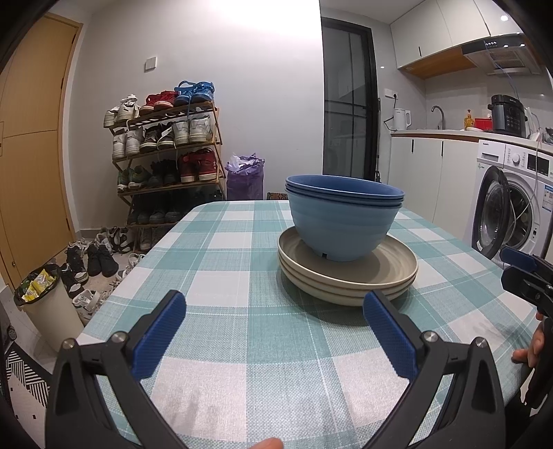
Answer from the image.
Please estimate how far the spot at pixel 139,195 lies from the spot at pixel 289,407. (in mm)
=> 1471 millimeters or so.
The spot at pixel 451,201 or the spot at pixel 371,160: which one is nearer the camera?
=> Should be the spot at pixel 451,201.
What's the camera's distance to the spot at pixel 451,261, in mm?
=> The camera is 295 millimeters from the spot at pixel 451,261.
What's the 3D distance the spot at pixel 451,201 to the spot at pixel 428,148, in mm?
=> Estimated: 505 millimeters.
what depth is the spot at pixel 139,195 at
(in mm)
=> 1204 millimeters from the camera.
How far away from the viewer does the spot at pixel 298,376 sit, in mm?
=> Depth: 141 millimeters.
